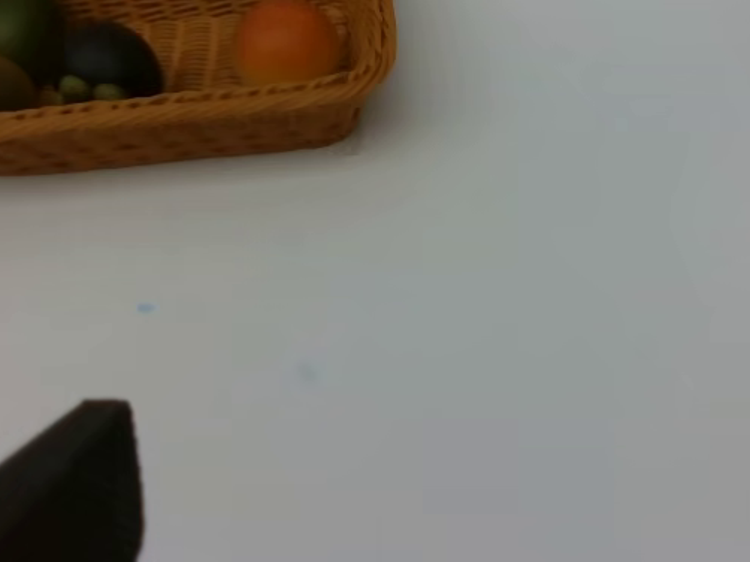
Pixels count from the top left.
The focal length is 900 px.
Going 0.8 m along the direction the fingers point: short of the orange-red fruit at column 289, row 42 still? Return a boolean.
false
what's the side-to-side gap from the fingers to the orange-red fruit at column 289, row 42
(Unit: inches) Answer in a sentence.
The side offset from the fingertips to the orange-red fruit at column 289, row 42 works out to 3.2 in to the left.
